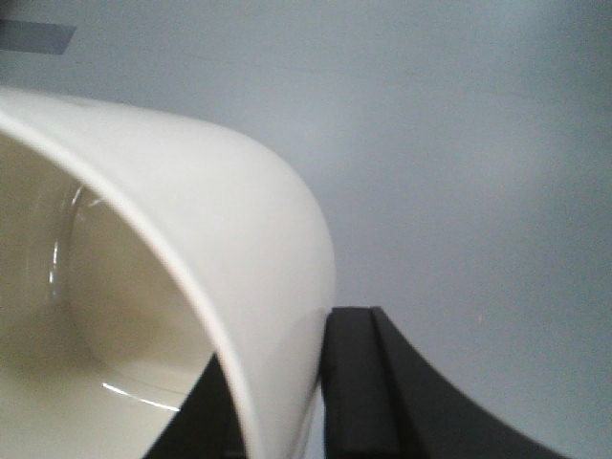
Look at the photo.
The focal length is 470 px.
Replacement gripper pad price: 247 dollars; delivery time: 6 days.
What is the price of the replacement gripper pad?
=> 247 dollars
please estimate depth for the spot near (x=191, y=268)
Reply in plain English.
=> The depth is 6.8 cm.
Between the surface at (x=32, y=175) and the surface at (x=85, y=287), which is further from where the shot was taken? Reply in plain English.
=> My answer is the surface at (x=85, y=287).
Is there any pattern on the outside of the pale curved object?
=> No, its outside looks plain and smooth with no visible pattern.
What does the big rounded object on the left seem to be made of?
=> It looks like smooth plastic or a glazed ceramic.
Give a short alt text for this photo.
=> Blurry close-up over a gray surface
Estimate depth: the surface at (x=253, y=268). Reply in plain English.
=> Close to 8.4 cm.
